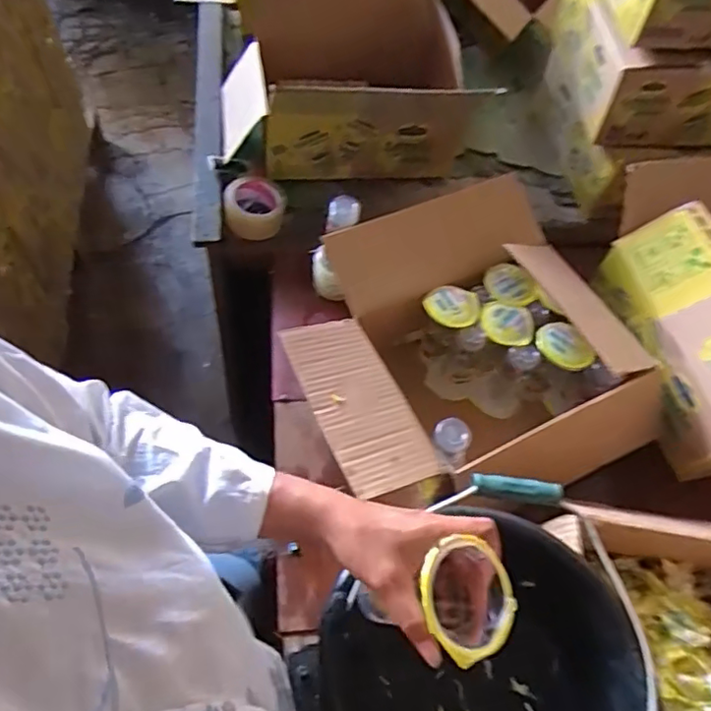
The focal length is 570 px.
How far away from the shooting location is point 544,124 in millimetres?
1128

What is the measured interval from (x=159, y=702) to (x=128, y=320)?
60.01 inches

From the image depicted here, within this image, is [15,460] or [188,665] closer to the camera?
[15,460]

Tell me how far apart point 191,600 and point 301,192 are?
32.70 inches

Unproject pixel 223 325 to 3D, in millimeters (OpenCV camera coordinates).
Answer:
(-236, -55, 1012)

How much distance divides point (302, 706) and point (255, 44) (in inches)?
40.76

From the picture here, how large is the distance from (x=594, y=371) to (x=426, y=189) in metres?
0.456

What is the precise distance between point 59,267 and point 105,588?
1514 millimetres

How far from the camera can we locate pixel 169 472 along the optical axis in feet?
1.385

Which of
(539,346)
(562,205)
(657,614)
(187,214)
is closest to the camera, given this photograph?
(657,614)

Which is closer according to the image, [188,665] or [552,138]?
[188,665]

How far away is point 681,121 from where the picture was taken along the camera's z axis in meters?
0.887

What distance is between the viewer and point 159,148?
1.996m

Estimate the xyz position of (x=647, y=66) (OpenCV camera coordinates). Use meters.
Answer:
(0.417, -0.415, 0.830)

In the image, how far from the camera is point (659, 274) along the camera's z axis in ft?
2.775

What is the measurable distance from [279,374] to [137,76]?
1.989 meters

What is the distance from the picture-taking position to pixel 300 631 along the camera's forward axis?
2.273 feet

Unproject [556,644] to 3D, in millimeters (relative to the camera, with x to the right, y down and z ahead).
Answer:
(195, 282, 582)

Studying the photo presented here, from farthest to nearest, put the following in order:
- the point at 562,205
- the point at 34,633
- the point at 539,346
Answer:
the point at 562,205 > the point at 539,346 > the point at 34,633

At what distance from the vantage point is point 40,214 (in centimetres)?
138.4

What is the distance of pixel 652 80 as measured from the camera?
84.3 cm

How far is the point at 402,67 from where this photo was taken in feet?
4.123

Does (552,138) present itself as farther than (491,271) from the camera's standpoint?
Yes
